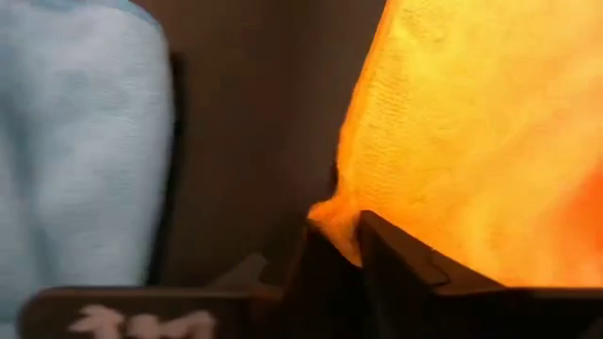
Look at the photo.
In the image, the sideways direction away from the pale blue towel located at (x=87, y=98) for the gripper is right.
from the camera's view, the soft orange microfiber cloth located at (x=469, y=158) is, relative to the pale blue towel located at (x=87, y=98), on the right.
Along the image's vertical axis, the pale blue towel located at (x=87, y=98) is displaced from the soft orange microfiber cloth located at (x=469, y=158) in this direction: up.
